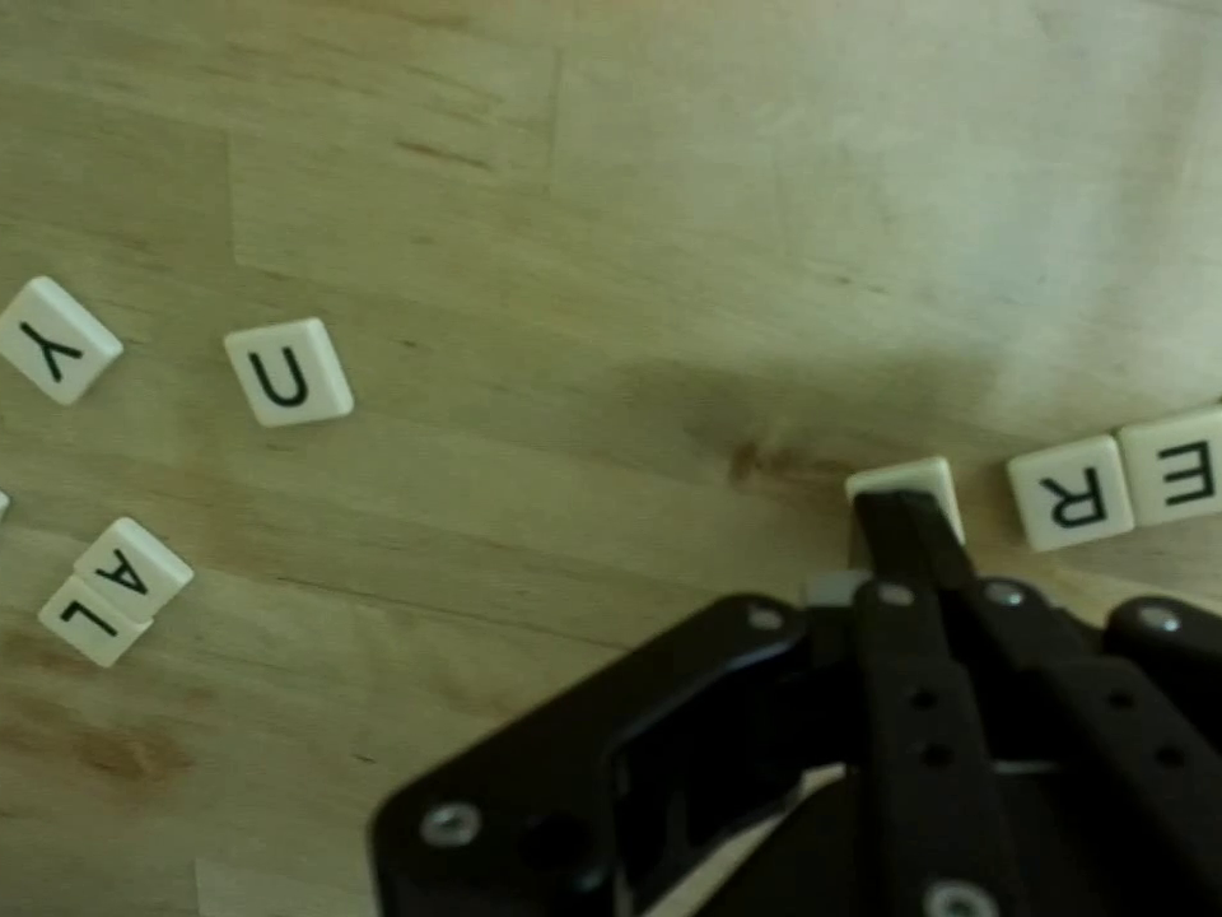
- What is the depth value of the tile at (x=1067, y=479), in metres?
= 0.166
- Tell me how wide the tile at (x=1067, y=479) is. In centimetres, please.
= 1.9
